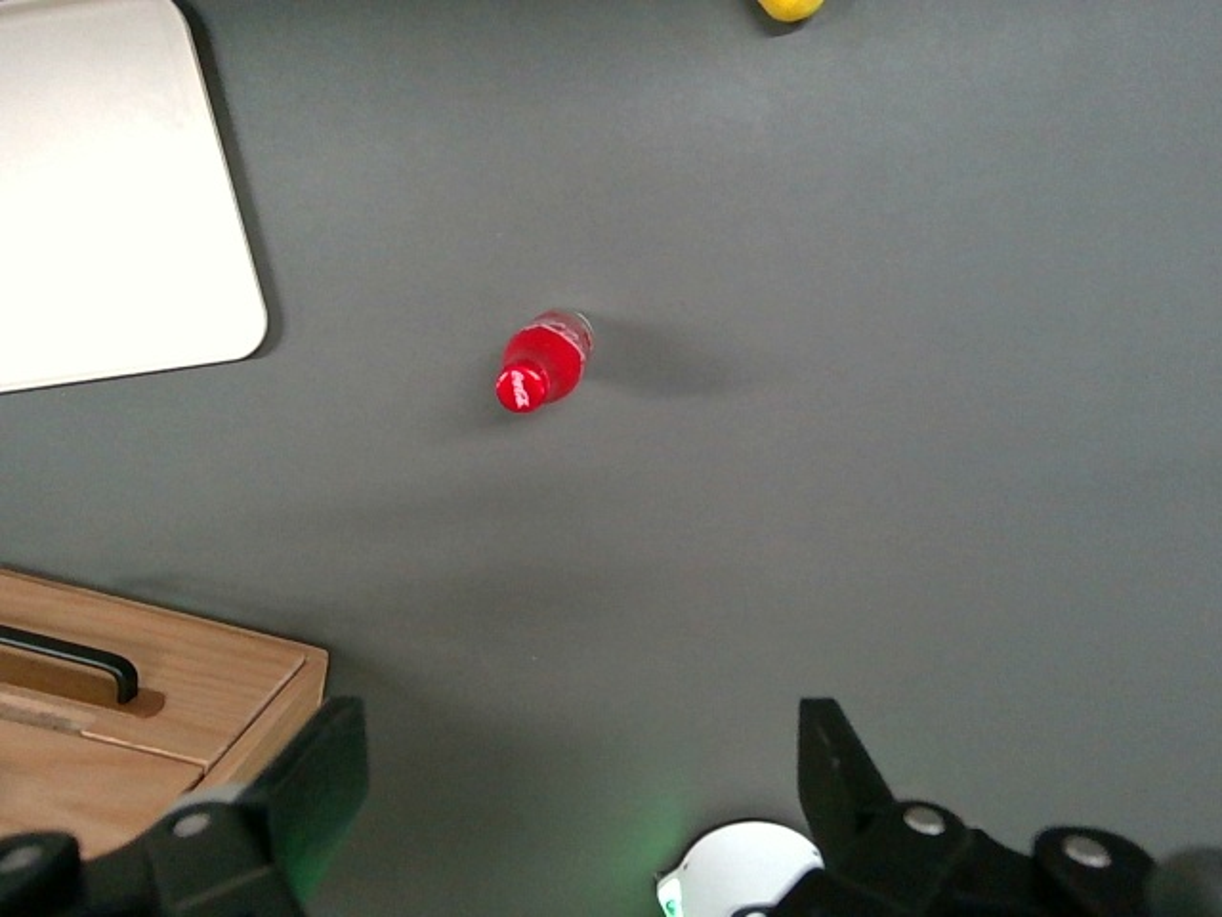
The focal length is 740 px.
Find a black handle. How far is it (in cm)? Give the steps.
Position in the image: (111, 663)
Edge pixels: (13, 626), (136, 687)
Apparent size = √((136 - 13)² + (687 - 626)²) = 137 px
Physical size ≈ 10.6 cm
Depth = focal length · physical size / apparent size = 740 · 10.6 / 137 = 57.3 cm
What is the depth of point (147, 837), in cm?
9.4
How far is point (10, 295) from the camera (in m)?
0.59
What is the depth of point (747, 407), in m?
0.60
